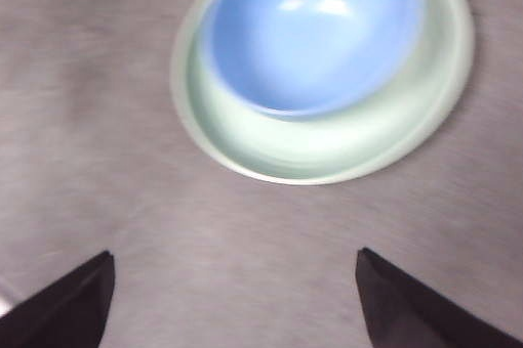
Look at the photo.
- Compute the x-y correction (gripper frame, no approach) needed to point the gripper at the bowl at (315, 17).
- Right by 6.3 cm, up by 4.1 cm.
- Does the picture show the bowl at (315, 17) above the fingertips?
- Yes.
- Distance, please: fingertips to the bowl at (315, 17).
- ~28.4 cm.
